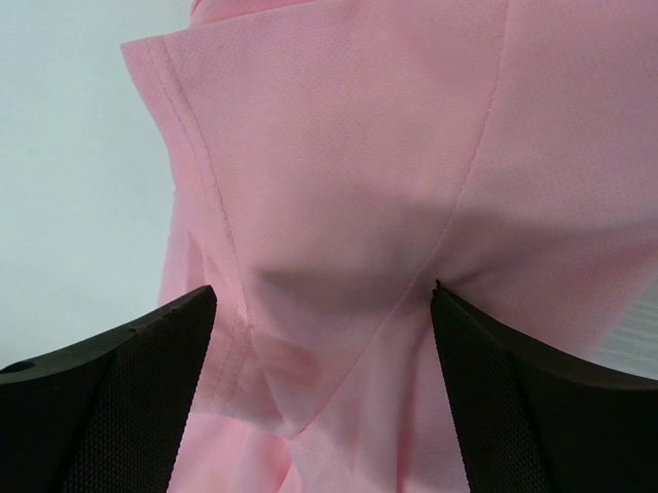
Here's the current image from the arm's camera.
How far in front of the end effector tip, along its axis, is the light pink t-shirt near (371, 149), in inches? -> 1.3 in
Which way is the light pink t-shirt from the fingertips, left or right, and how far, in inches? -> right by 0.7 in
